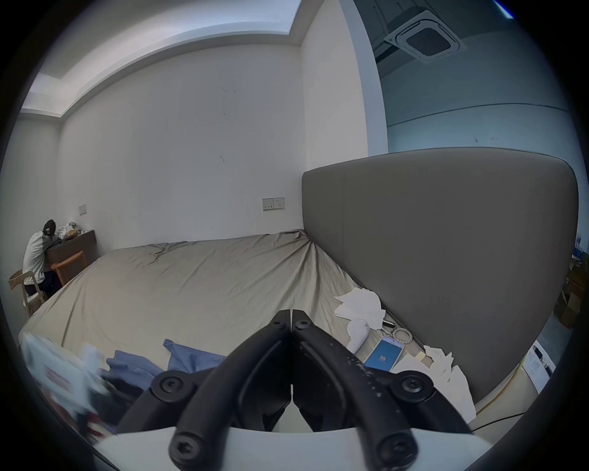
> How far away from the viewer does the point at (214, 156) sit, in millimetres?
1196 millimeters
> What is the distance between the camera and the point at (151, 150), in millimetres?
1035 millimeters
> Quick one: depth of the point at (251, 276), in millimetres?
794 millimeters
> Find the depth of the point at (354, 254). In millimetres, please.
672 millimeters
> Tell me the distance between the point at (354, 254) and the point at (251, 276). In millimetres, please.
473 millimeters
